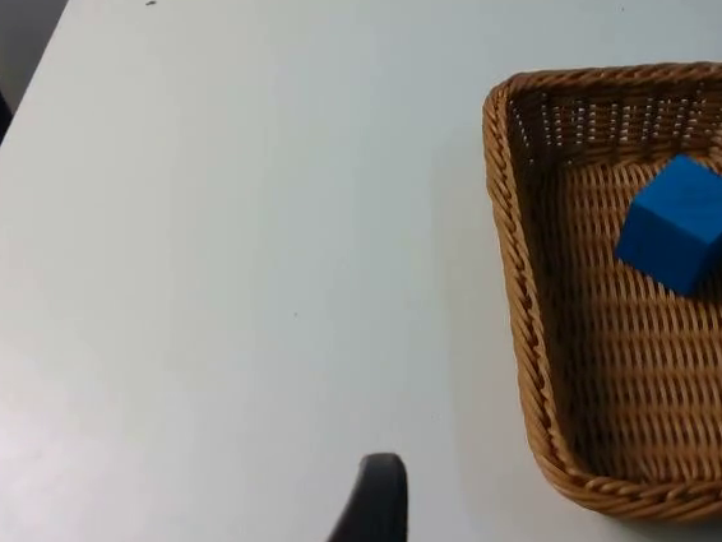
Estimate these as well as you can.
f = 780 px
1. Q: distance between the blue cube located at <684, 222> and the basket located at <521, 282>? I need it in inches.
3.9 in.
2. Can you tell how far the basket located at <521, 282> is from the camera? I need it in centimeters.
41.2 cm.
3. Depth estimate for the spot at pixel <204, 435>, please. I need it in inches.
17.3 in.
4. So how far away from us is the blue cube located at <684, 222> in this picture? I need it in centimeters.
42.7 cm.
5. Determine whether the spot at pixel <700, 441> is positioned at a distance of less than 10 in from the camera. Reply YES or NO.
NO.
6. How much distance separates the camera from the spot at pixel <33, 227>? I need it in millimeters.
553 mm.
